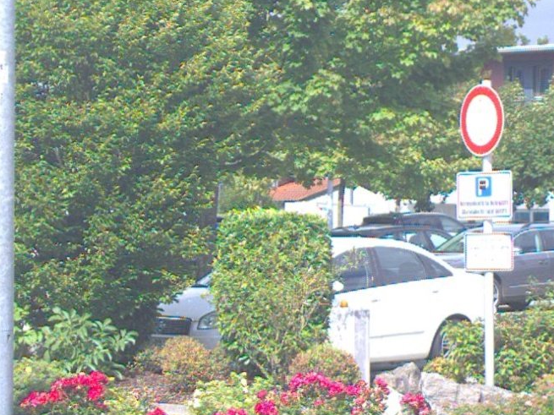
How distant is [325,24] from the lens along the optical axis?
29484mm

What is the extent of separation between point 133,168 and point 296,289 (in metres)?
2.52

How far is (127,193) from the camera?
26.5m

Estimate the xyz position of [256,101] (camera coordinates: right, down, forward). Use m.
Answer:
(-0.19, -0.99, 27.04)

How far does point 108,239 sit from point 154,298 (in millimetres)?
686

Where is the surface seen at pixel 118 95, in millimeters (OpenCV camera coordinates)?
(-1532, -1075, 28115)

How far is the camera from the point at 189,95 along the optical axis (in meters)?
26.6

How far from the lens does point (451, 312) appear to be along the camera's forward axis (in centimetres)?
3018

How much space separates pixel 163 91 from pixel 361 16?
4585 mm

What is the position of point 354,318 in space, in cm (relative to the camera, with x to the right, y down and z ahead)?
(72, 101, 2660)

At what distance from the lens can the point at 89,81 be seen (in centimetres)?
2645

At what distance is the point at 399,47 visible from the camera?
3101cm

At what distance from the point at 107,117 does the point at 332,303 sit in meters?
2.99

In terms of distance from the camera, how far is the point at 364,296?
2930cm

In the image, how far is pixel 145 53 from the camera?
2645cm

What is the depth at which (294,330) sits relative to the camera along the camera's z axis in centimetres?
2498

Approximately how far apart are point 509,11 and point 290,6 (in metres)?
3.53

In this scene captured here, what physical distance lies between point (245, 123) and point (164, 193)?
125 cm
